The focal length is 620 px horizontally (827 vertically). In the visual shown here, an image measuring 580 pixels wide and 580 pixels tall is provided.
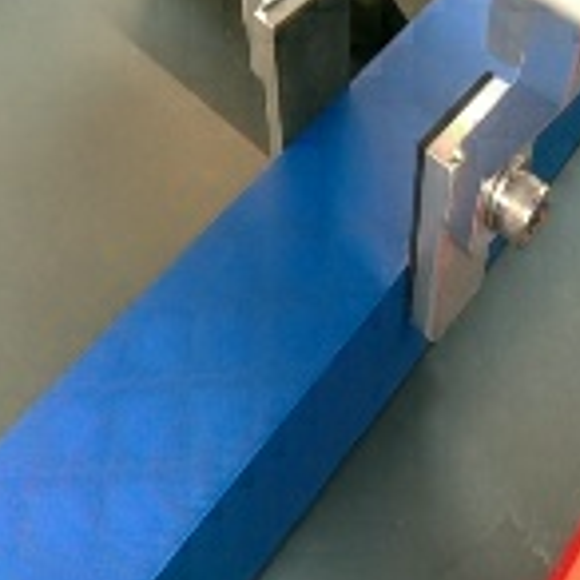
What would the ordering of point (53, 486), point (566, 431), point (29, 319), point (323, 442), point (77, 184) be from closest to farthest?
point (53, 486) < point (323, 442) < point (566, 431) < point (29, 319) < point (77, 184)

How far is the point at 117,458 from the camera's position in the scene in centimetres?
11.0

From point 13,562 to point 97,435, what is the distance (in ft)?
0.067

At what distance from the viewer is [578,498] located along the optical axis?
0.464 feet

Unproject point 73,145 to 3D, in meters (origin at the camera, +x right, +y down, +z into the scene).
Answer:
(-0.068, -0.034, 0.204)

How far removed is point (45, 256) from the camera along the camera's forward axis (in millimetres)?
185

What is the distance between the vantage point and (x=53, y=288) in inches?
7.07

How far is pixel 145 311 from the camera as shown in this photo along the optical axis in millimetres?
124

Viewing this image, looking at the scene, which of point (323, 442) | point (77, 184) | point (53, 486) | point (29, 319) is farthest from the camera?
point (77, 184)

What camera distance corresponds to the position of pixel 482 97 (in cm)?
11.0

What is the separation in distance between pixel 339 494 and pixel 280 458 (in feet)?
0.118

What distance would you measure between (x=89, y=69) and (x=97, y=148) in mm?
29

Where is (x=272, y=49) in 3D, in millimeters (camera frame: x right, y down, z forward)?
(-3, -37, 131)

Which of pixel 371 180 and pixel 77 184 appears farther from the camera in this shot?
pixel 77 184

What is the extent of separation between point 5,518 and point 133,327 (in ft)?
0.110

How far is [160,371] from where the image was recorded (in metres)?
0.117

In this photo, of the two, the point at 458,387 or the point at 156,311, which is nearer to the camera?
the point at 156,311

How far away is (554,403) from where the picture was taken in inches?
6.03

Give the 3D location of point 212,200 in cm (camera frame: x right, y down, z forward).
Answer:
(-2.3, -2.0, 19.0)

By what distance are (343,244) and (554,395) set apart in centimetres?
6.8

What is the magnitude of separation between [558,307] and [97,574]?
12.7cm

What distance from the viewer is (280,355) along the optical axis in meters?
0.117

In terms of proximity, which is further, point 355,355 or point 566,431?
point 566,431
